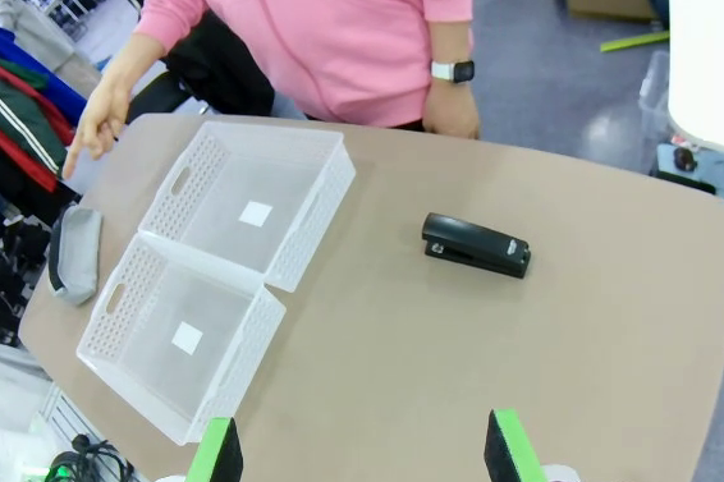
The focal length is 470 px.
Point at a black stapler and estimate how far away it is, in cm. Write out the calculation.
Pixel: (453, 239)
Edge pixels: (422, 232), (530, 259)
Apparent size = √((530 − 422)² + (259 − 232)²) = 111 px
Physical size ≈ 11.8 cm
Depth = focal length × physical size ÷ apparent size = 470 × 11.8 ÷ 111 = 50.0 cm
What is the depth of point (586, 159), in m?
1.499
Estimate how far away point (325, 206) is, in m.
0.588
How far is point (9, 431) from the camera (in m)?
0.784
